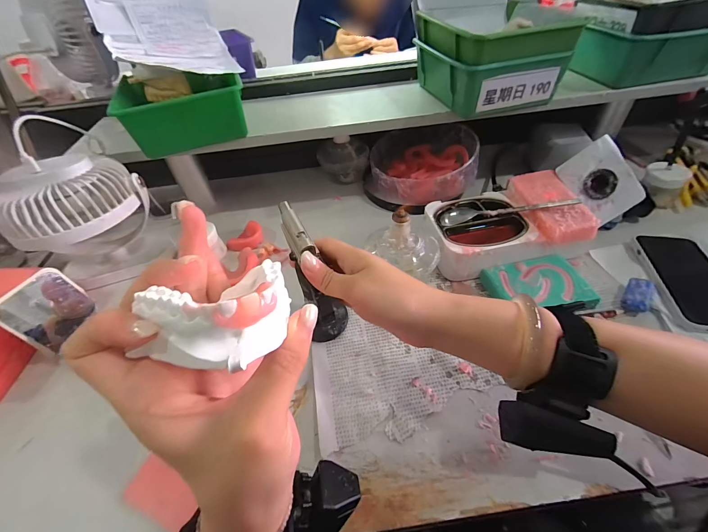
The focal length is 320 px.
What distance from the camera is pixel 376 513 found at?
0.258 metres

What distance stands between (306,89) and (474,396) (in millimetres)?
539

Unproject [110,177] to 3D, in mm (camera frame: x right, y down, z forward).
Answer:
(-297, -108, 385)

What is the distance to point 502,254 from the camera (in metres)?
0.393

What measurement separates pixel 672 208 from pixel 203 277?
0.688 meters

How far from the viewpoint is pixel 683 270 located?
0.441m

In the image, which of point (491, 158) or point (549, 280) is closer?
point (549, 280)

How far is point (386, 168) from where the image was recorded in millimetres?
607

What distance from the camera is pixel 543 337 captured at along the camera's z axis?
0.221m

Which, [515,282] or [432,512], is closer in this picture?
[432,512]

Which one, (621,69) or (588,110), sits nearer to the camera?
(621,69)

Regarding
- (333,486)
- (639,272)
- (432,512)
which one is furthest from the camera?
(639,272)

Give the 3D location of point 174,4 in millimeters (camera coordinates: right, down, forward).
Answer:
(-255, -371, 448)

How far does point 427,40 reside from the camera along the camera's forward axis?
46.8 centimetres

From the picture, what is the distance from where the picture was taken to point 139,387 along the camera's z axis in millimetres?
140

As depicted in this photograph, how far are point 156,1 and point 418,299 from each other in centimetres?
55.1

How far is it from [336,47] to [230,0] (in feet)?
1.210

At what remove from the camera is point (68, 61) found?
21.63 inches

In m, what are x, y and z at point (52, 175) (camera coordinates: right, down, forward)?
(-0.339, -0.101, 0.355)

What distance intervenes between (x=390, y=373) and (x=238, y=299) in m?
0.242

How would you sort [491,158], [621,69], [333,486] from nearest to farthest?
[333,486]
[621,69]
[491,158]

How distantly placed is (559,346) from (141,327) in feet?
0.824

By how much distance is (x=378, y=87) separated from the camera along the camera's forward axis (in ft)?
1.765
